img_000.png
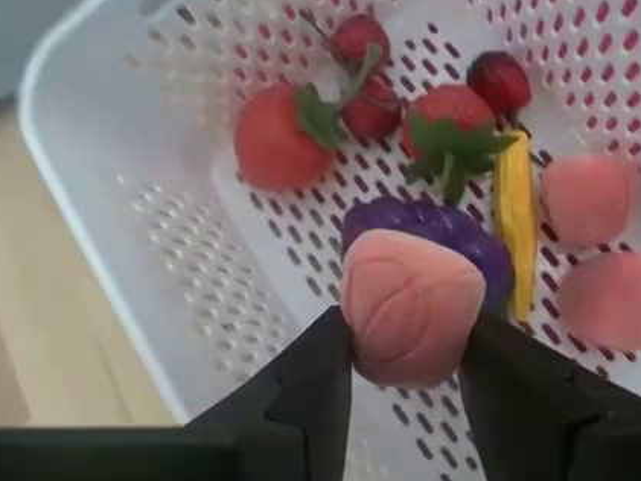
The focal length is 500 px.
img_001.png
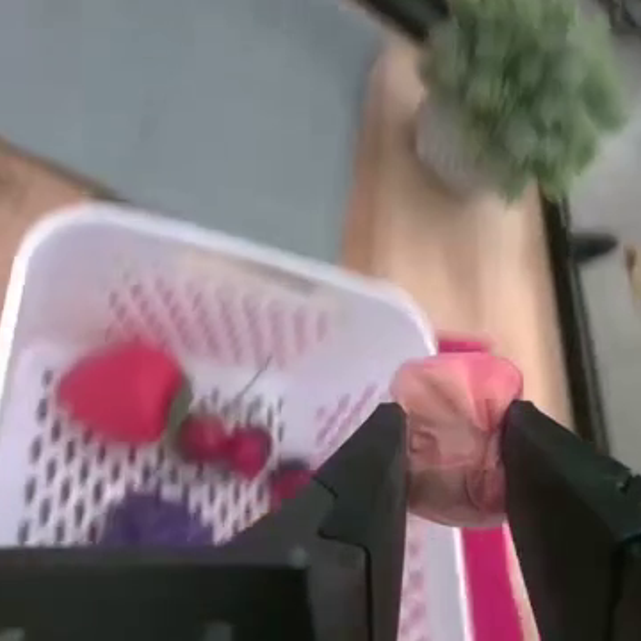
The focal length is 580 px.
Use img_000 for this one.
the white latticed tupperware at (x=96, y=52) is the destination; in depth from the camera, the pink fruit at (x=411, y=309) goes farther
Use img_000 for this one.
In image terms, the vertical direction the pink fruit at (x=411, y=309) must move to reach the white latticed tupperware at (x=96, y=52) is up.
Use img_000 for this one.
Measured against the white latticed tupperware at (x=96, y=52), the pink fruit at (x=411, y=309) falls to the right in the image.
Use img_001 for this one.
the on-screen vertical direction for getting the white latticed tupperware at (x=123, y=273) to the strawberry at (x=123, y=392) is down
